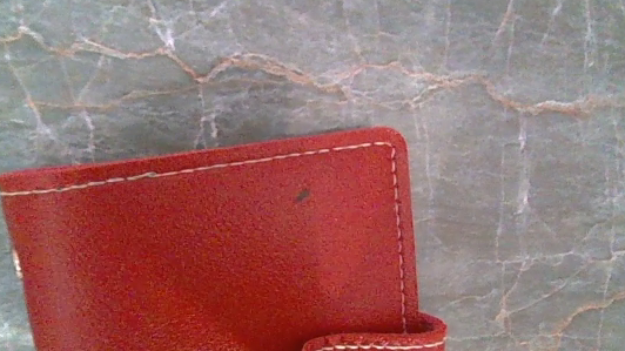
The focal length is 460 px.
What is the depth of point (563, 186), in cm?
11.5
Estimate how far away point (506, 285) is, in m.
0.117
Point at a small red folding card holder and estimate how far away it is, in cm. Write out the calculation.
Location: (187, 272)
Endpoints: (34, 338), (413, 250)
Span in pixels = √((413 - 34)² + (338 - 250)²) = 389 px
True span ≈ 8.2 cm
Depth = focal length × true span / span in pixels = 460 × 8.2 / 389 = 9.7 cm
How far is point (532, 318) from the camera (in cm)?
12.0
